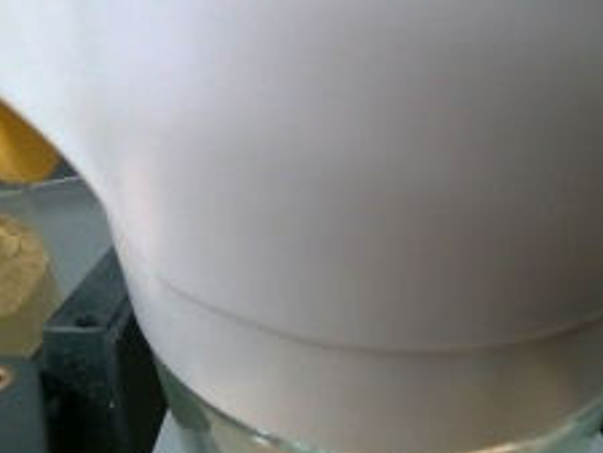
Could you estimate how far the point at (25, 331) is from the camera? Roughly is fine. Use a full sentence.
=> The depth of the point at (25, 331) is 7 in.
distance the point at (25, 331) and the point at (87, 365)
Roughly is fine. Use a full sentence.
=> In the real scene, the point at (25, 331) and the point at (87, 365) are separated by 4 in, point to point.
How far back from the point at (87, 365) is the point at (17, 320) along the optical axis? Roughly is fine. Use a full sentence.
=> The camera's distance to the point at (17, 320) is greater than its distance to the point at (87, 365) by 4 in.
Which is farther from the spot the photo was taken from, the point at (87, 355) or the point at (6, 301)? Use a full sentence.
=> Of the pair the point at (87, 355) and the point at (6, 301), the one farther out is the point at (6, 301).
